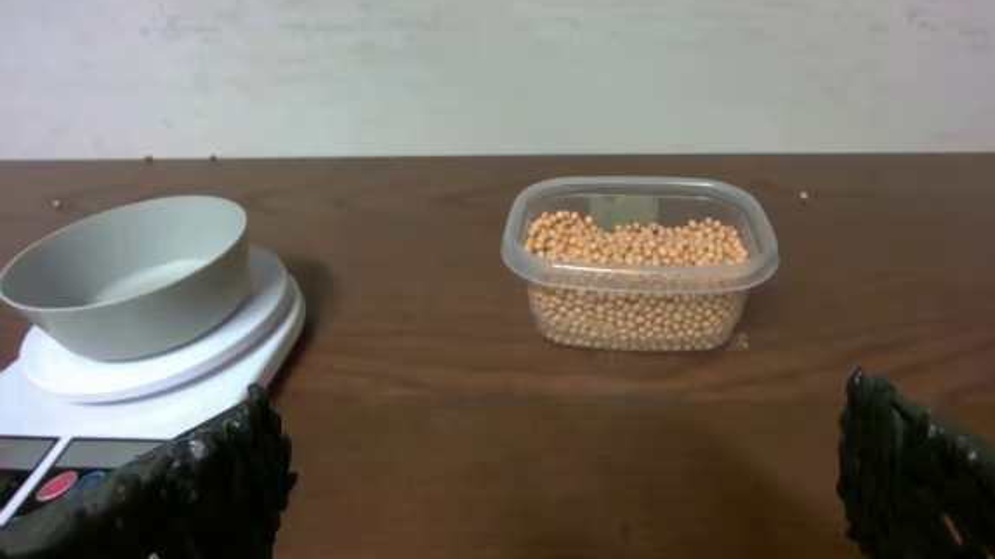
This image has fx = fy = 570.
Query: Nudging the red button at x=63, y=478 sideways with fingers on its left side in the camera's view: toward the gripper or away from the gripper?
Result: toward the gripper
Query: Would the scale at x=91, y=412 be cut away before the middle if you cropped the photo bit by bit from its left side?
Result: yes
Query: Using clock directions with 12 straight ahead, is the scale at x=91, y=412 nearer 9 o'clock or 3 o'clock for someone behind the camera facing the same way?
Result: 9 o'clock
